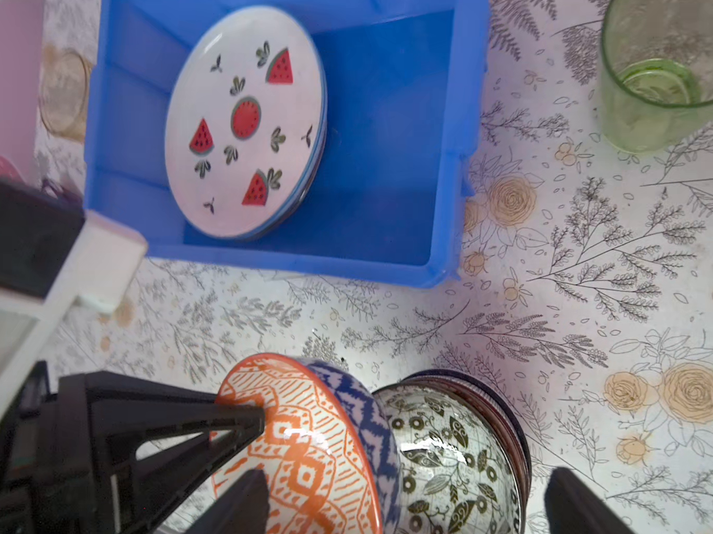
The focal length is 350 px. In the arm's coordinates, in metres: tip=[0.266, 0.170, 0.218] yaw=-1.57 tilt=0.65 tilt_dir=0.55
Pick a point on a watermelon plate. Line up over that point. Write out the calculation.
Watermelon plate: at (243, 121)
Spot straight below the gripper: (481, 394)
Gap right in the picture: about -0.232 m
Gap up in the picture: about 0.225 m
Picture right, in the arm's axes = (cos(yaw), sin(yaw)) = (cos(-1.57), sin(-1.57)) = (0.001, -1.000)
Picture up, in the arm's axes = (-sin(yaw), cos(yaw)) = (1.000, 0.001)
Move = gap right * picture right + gap up * picture up = -0.232 * (0.001, -1.000) + 0.225 * (1.000, 0.001) = (0.225, 0.232) m
Goal = tip + move = (0.266, 0.170) + (0.225, 0.232) = (0.491, 0.402) m
Length of the move = sqrt(0.225^2 + 0.232^2) = 0.323 m
Lined up already (within 0.02 m)? 0.323 >= 0.02, so no
